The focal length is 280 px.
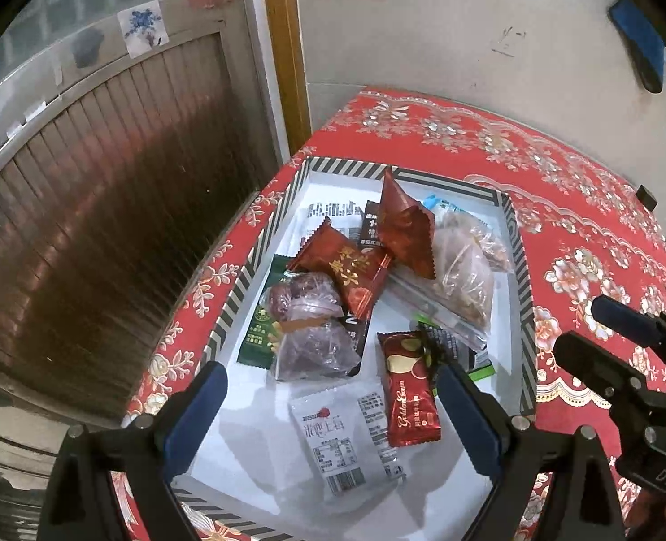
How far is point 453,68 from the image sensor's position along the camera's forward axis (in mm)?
453

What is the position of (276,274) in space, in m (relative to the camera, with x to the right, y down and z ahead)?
(-0.047, 0.004, 0.227)

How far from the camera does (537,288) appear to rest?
0.221 meters

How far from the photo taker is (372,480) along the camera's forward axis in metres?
0.130

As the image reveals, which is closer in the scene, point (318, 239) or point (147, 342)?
point (318, 239)

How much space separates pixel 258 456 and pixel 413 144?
16.56 inches

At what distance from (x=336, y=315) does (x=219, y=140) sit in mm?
469

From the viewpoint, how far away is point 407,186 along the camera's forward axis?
27.9cm

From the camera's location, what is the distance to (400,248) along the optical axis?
0.576 feet

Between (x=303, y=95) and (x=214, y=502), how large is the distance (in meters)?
0.791

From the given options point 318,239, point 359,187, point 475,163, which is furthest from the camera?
point 475,163

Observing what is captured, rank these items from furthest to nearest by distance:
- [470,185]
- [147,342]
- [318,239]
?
[147,342] > [470,185] > [318,239]

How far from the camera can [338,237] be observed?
20.9 cm

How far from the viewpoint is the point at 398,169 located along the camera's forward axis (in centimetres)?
26.8

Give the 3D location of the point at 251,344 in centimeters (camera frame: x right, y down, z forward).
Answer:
(-6.1, 5.6, 19.5)

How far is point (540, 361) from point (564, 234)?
195mm

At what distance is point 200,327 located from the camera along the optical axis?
21.3 cm

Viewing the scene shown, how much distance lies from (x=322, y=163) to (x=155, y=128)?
28.0 cm

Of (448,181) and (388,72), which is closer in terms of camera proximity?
(448,181)

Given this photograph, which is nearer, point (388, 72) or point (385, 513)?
point (385, 513)

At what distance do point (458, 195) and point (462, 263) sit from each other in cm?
13.9

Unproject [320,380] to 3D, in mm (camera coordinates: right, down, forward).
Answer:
(-9, 78, 184)

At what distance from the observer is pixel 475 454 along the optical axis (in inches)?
2.59
